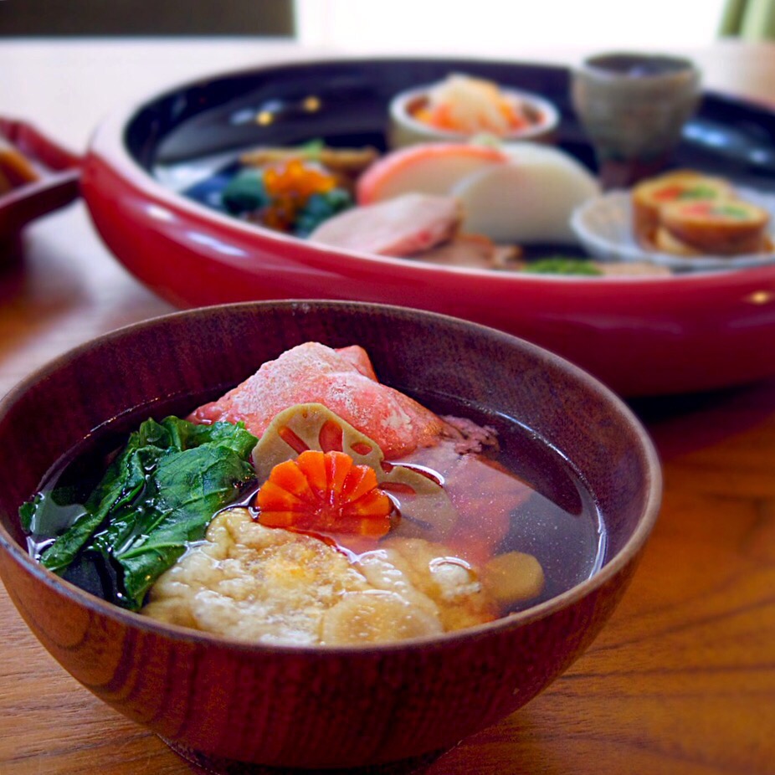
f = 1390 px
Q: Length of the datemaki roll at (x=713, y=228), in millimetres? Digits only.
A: 36
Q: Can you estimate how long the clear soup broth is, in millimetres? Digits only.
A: 113
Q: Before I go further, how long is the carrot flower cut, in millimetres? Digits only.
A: 26
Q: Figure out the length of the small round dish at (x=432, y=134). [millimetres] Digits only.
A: 67
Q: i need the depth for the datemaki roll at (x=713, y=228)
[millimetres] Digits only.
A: 452
